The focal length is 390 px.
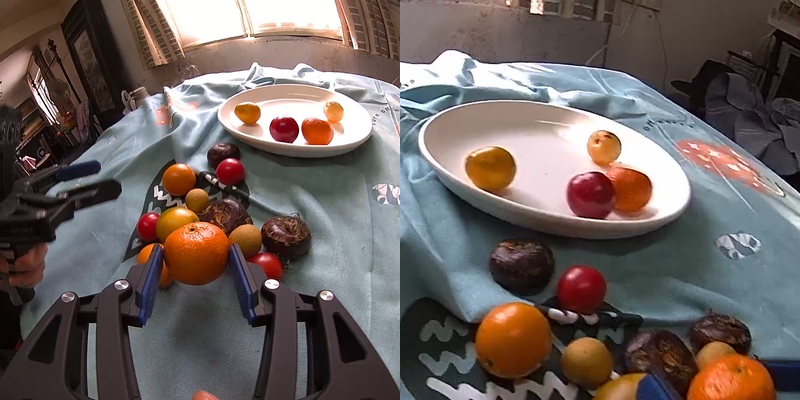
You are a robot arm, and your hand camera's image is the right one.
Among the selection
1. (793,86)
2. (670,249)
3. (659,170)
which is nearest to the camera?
(670,249)

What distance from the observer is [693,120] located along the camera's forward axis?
649 mm

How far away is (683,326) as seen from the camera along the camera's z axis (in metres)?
0.248

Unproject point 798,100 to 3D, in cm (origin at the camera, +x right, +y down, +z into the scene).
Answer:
(86.6, -44.1, 144.7)

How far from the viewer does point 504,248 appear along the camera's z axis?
0.779 ft

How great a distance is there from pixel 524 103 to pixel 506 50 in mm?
802

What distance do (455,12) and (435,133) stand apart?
2.818ft

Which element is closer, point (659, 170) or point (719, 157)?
point (659, 170)

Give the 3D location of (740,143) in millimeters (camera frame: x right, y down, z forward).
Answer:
(444, -184, 1142)

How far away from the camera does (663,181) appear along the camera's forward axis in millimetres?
394

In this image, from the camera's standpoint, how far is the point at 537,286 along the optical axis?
0.230 metres

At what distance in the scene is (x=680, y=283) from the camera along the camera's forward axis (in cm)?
27.7

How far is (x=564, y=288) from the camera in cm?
22.4

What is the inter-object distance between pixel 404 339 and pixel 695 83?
136.8 cm

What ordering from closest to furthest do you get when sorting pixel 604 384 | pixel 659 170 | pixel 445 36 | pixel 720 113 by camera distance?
pixel 604 384
pixel 659 170
pixel 445 36
pixel 720 113

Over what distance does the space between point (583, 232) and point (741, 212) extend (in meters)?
0.217

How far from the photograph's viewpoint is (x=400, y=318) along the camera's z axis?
180 mm

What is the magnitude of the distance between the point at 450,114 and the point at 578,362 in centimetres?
29.6

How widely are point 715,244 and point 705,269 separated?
43 mm

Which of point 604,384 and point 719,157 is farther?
point 719,157

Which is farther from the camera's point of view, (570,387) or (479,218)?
(479,218)

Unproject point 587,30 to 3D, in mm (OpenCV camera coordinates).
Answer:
(-10, -579, 1239)

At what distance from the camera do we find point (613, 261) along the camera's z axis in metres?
0.283
